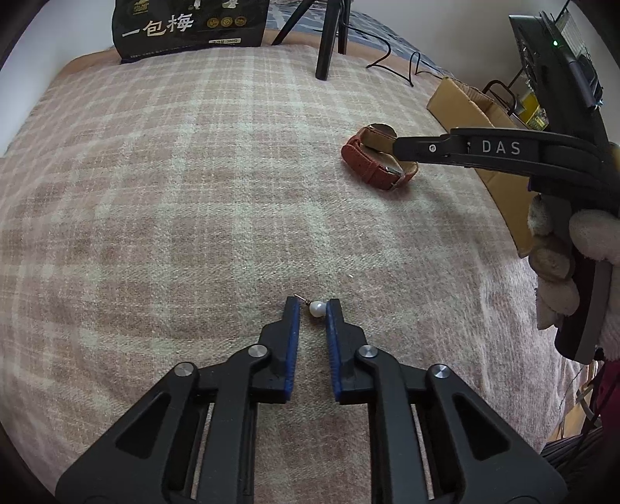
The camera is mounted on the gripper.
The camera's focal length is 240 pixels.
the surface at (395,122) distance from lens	226 millimeters
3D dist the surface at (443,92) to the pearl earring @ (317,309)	317 millimeters
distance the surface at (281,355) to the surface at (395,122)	250 millimeters
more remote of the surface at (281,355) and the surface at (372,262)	the surface at (372,262)
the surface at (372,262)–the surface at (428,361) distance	74 millimeters
